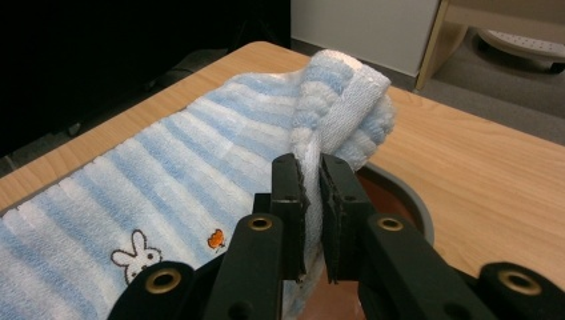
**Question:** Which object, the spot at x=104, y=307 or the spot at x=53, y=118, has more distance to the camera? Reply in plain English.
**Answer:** Seen from the camera, of the spot at x=104, y=307 and the spot at x=53, y=118 the further one is the spot at x=53, y=118.

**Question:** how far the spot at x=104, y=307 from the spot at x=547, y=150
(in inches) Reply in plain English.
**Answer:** The vector from the spot at x=104, y=307 to the spot at x=547, y=150 has a length of 15.1 inches.

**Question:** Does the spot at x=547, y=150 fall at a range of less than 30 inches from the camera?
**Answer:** yes

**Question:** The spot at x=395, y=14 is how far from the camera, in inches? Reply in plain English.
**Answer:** The spot at x=395, y=14 appears at a camera distance of 46.1 inches.

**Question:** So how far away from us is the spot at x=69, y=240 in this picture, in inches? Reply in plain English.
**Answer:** The spot at x=69, y=240 sits 5.0 inches from the camera.

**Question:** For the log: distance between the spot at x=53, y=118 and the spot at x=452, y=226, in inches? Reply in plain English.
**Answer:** The estimated distance from the spot at x=452, y=226 to the spot at x=53, y=118 is 56.7 inches.

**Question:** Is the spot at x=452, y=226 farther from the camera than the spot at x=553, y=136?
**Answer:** no

